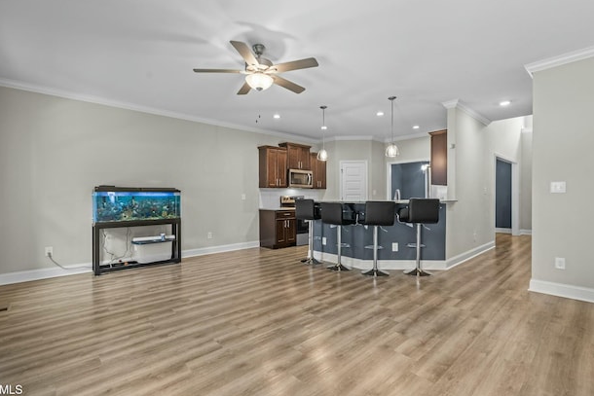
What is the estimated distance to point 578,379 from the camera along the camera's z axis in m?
1.77

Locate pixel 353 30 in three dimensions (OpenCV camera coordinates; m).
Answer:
(0.53, -1.55, 2.71)

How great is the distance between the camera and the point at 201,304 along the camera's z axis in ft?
10.2

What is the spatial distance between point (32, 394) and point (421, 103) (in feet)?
18.3

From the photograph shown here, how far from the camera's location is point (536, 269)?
135 inches

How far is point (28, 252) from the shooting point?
13.4 ft

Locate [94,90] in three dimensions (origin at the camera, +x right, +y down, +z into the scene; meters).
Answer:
(-2.89, -1.54, 4.26)

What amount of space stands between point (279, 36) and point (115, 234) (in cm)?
396

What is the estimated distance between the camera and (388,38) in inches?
112

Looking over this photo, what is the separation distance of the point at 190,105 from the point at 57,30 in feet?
7.51

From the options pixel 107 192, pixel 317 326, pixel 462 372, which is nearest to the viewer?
pixel 462 372

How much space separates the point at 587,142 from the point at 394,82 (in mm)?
2226

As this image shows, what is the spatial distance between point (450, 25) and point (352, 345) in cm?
286

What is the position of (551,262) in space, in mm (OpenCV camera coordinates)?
(2928, 740, 3306)

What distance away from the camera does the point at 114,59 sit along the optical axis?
3.34 metres

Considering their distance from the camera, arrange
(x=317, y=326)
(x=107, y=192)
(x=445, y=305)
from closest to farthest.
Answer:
(x=317, y=326)
(x=445, y=305)
(x=107, y=192)

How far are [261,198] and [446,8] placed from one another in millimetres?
5110

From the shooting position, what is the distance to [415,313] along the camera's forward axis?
2803 millimetres

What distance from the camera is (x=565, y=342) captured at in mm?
2226

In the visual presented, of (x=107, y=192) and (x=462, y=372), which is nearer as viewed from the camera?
(x=462, y=372)

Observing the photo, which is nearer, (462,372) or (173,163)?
(462,372)

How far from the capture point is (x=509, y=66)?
3.43 metres

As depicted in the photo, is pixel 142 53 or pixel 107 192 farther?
pixel 107 192
